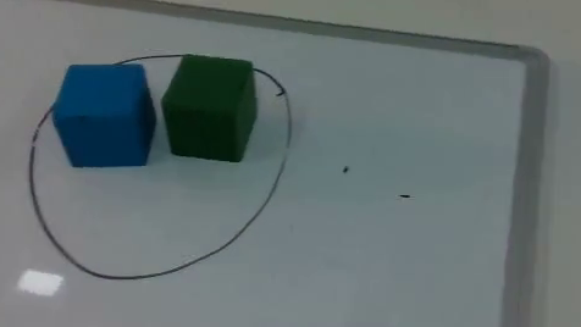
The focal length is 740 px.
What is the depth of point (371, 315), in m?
0.43
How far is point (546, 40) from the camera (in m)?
0.60
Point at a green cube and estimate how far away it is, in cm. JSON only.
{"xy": [210, 107], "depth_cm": 46.9}
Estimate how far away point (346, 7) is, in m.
0.63
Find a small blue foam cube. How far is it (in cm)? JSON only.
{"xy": [105, 111], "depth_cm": 46.7}
